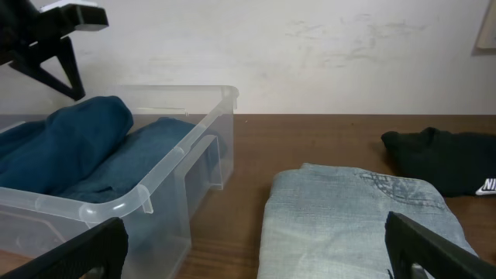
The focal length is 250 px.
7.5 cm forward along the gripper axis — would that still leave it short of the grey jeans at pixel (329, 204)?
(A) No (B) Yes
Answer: B
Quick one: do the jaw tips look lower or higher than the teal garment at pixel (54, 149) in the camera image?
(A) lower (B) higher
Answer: A
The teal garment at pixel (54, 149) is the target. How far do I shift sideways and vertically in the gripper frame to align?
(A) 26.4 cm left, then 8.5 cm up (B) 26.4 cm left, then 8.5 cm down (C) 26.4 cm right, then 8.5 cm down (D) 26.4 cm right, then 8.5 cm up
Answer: B
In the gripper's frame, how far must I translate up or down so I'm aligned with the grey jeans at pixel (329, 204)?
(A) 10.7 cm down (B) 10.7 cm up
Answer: A
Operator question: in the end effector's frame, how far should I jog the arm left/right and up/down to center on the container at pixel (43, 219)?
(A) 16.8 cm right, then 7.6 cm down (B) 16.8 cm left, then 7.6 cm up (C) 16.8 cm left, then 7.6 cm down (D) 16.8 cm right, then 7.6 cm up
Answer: C
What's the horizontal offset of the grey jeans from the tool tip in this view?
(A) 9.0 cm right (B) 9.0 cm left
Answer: A
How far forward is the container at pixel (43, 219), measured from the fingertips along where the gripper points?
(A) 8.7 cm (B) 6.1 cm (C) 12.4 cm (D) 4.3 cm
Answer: A
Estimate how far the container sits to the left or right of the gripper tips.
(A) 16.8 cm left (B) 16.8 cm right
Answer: A
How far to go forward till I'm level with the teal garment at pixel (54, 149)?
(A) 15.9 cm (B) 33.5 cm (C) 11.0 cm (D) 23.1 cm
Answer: D
